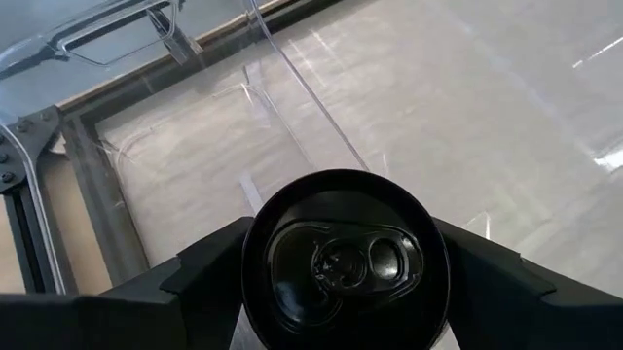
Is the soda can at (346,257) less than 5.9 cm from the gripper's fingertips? yes
